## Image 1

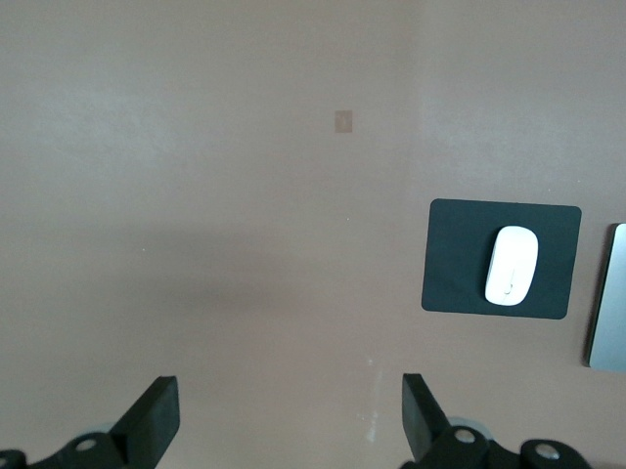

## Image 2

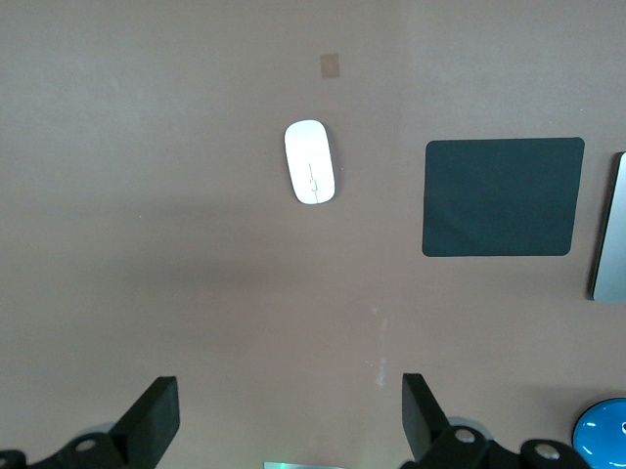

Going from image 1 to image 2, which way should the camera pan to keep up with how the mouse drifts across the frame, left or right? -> Left
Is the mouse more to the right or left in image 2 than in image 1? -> Left
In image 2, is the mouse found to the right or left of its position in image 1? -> Left
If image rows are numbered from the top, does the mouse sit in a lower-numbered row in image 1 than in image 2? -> No
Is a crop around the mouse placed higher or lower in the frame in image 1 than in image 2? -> Lower
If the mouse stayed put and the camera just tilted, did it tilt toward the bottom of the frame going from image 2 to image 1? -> No
